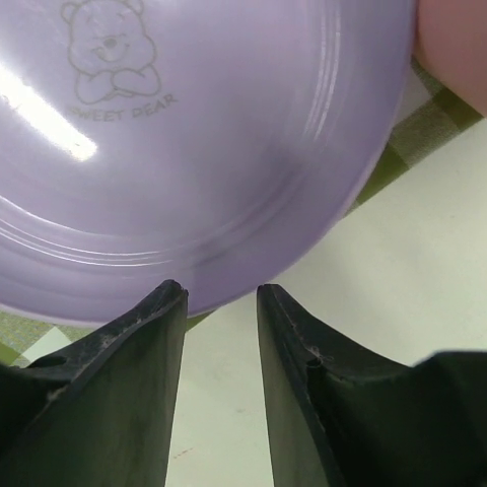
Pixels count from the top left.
1. Where is the plate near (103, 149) left-right relative to the gripper fingers, and how far? Round it.
left: 4 cm
2. from the fingertips, is the green-and-white checked cloth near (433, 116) under 20 cm away
(Y/N)
Y
